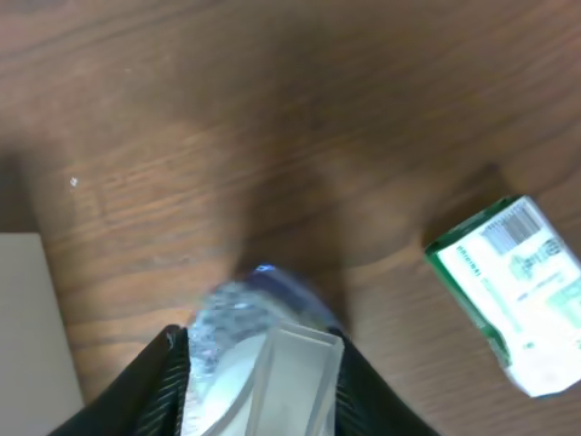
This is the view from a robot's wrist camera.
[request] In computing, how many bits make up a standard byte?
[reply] Eight bits
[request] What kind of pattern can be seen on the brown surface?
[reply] Wood grain
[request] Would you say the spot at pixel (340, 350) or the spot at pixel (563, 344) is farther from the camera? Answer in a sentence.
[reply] From the camera's viewpoint, the farther of the spot at pixel (340, 350) and the spot at pixel (563, 344) is the spot at pixel (563, 344).
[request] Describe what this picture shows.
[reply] A close-up view looks down at a brown wooden surface with a small green-and-white box on the right, a pale flat-sided object on the left, and a blurry white-and-blue object near dark gripper fingers at the bottom.
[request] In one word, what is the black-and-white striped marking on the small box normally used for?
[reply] Scanning
